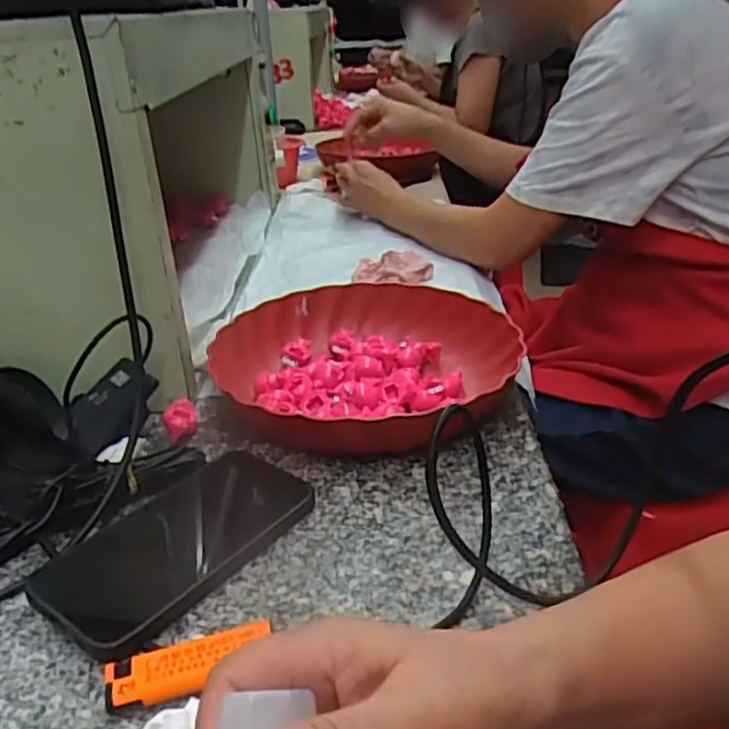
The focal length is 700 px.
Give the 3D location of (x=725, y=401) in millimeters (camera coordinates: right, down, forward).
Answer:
(389, 40, 754)

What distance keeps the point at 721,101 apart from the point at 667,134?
0.179 ft

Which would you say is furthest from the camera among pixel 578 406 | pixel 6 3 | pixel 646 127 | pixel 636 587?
pixel 578 406

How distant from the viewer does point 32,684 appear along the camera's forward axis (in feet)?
1.135

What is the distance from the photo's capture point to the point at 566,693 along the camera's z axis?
0.877 ft

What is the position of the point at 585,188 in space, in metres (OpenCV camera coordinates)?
(0.234, -0.186, 0.741)

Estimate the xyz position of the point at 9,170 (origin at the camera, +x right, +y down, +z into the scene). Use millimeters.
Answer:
(-244, -133, 481)

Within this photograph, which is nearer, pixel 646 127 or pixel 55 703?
pixel 55 703

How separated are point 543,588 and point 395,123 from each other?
947 millimetres

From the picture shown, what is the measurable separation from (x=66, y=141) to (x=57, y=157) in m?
0.015

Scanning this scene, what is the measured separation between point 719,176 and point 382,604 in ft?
1.891

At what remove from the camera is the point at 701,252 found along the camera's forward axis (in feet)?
2.450

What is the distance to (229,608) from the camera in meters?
0.384

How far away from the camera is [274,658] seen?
237mm

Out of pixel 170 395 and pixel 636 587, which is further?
pixel 170 395

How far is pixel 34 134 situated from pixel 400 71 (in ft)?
6.077

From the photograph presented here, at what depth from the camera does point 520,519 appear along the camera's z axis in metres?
0.441

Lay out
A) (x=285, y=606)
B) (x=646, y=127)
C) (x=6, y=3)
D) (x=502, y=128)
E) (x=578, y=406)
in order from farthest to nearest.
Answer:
(x=502, y=128) > (x=578, y=406) > (x=646, y=127) > (x=6, y=3) > (x=285, y=606)

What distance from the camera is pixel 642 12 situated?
679 millimetres

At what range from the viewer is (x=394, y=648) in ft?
0.791

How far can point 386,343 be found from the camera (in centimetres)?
60.0

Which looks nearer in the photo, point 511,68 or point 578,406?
point 578,406

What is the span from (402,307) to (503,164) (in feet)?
2.608
